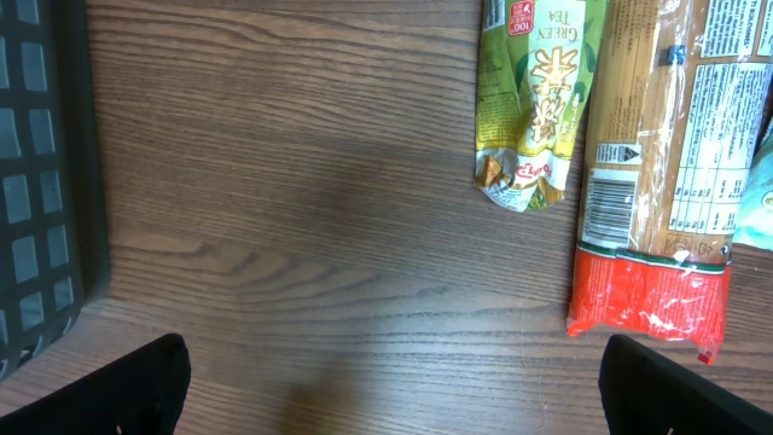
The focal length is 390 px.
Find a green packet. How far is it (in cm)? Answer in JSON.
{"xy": [540, 36], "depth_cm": 18.6}
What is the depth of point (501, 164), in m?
0.226
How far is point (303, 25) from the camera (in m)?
0.249
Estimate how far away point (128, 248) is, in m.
0.308
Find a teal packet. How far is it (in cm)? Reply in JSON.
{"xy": [755, 213], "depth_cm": 20.6}
